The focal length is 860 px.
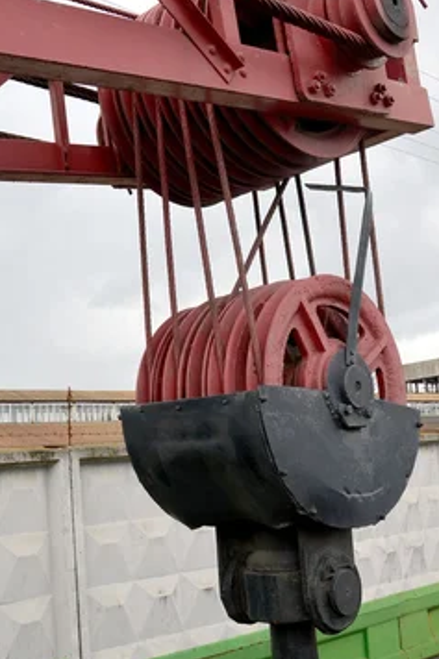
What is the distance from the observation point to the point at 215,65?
7.38 ft

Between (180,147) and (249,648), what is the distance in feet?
9.35

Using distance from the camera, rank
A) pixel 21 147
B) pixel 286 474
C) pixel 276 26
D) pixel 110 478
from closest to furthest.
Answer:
pixel 286 474 < pixel 276 26 < pixel 21 147 < pixel 110 478

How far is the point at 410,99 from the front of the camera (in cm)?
270

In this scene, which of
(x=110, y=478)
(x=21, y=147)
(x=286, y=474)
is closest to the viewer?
(x=286, y=474)

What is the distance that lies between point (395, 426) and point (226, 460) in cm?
54

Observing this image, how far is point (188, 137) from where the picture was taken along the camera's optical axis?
2.51m

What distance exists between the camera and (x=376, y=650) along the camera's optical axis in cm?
524

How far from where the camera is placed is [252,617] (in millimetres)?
2162

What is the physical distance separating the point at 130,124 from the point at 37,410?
26.8 m

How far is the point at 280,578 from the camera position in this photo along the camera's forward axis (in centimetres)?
213

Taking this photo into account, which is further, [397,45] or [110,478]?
[110,478]

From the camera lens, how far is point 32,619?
4.21 m

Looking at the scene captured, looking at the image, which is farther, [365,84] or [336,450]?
[365,84]

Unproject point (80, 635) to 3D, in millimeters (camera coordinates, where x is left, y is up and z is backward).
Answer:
(698, -1541, -4341)

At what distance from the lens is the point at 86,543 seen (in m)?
4.47

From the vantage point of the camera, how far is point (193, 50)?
88.0 inches

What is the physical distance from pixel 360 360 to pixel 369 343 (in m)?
0.16

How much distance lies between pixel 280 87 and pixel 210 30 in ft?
0.85

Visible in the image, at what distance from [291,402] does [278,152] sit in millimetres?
844

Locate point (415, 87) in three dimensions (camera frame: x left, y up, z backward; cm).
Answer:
(-62, 76, -273)

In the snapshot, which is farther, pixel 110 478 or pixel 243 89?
pixel 110 478

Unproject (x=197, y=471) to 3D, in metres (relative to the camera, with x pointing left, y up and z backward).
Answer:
(0.06, -0.36, -2.17)
